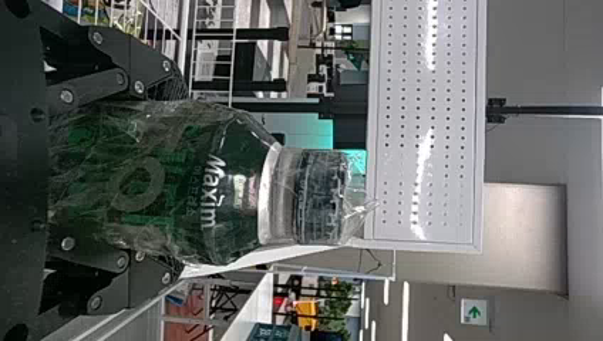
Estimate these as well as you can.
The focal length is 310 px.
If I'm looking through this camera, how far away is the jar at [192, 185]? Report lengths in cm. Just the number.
9.2
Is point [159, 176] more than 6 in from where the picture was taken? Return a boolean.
False
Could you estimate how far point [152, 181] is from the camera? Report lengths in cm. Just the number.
9.5
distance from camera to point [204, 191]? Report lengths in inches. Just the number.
3.6
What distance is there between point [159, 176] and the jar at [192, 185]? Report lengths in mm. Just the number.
12
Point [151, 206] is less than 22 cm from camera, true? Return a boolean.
True
